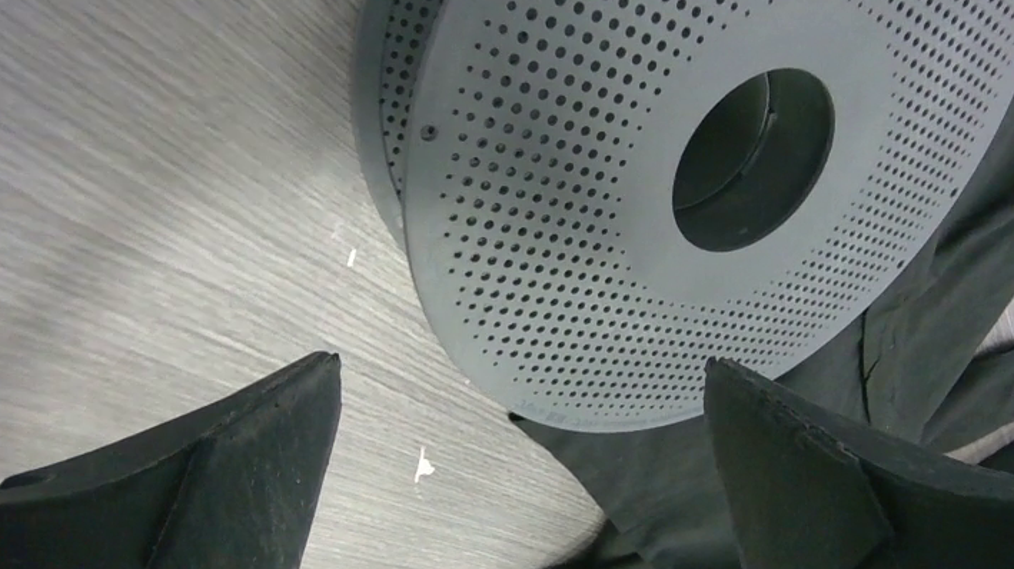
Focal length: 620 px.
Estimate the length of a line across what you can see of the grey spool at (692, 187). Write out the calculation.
True size ≈ 19.8 cm
Edge pixels: (371, 187), (961, 187)
Size in the image = 961 - 371 = 590 px
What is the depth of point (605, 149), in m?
0.143
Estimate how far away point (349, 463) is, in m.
0.265
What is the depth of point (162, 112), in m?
0.163
